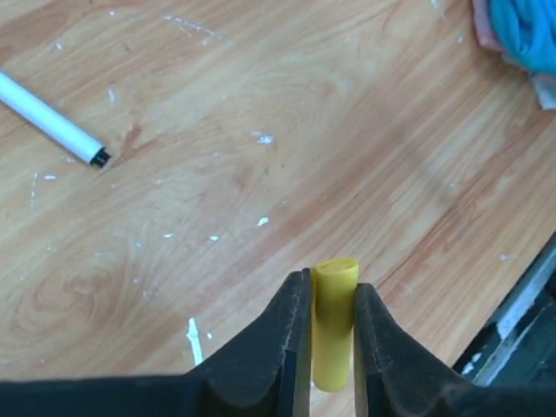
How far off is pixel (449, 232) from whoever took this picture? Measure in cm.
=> 30.6 centimetres
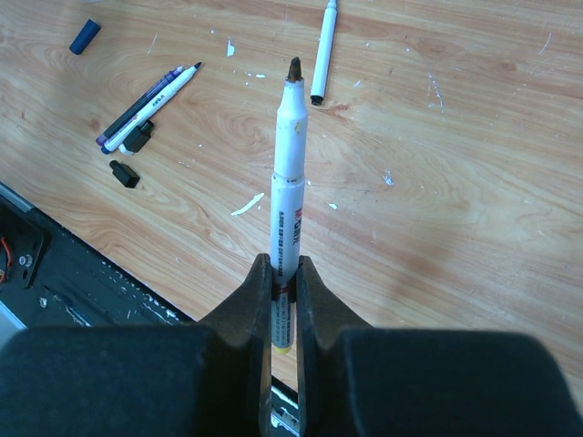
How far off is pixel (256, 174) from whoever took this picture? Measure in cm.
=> 28.6 centimetres
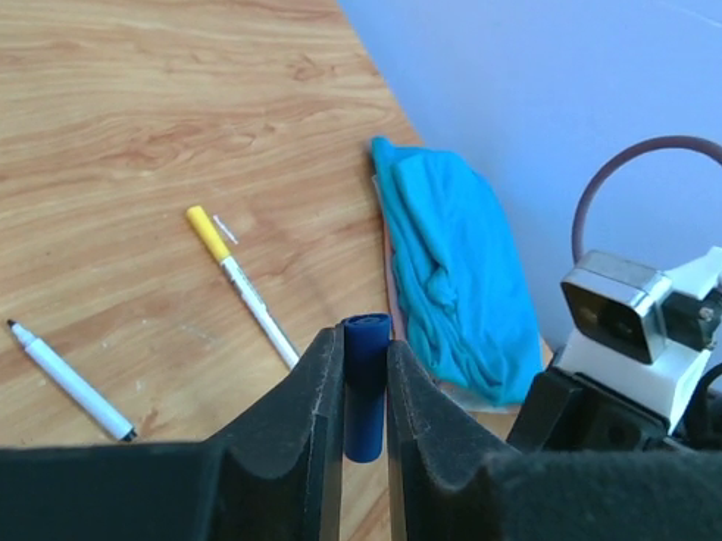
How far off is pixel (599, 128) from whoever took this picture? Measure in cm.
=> 67.2 centimetres
